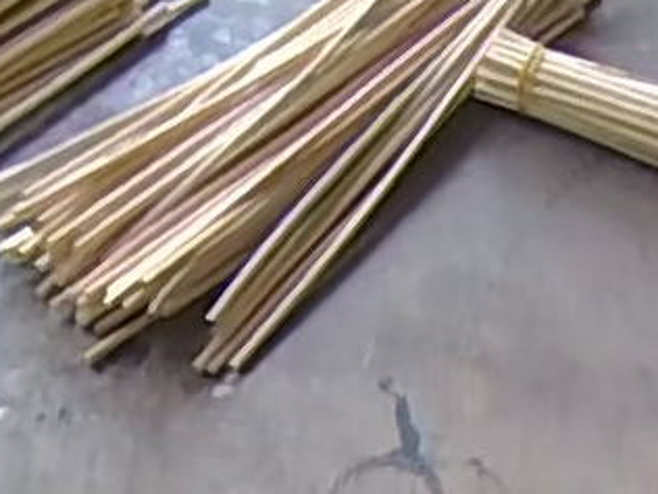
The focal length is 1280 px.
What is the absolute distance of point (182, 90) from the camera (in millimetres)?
851

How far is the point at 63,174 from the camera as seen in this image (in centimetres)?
78.5

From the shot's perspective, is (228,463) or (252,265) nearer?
(228,463)

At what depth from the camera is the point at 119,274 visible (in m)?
0.73

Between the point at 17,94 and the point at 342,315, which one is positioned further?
the point at 17,94

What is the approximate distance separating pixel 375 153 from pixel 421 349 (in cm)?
14.9

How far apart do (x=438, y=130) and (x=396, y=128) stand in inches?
1.10

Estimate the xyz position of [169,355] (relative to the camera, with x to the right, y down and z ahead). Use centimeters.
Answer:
(-9.0, 6.1, 72.3)

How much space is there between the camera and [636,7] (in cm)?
92.5

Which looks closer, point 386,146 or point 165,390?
point 165,390

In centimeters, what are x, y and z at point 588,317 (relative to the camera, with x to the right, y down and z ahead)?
(15.2, 4.1, 74.4)

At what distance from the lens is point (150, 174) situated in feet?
2.54

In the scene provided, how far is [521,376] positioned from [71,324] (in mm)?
258

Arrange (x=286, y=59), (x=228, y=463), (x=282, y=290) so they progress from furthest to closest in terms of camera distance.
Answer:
(x=286, y=59)
(x=282, y=290)
(x=228, y=463)

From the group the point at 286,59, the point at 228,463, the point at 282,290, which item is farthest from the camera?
the point at 286,59

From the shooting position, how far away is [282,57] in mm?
841

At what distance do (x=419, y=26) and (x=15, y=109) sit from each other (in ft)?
0.90

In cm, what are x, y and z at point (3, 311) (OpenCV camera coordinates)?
(-18.9, 3.7, 74.7)

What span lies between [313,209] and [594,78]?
7.89 inches

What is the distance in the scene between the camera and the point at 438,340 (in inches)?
28.98

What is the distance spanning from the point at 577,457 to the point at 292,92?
0.30 m

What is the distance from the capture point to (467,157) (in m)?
0.83

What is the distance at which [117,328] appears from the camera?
0.72 m
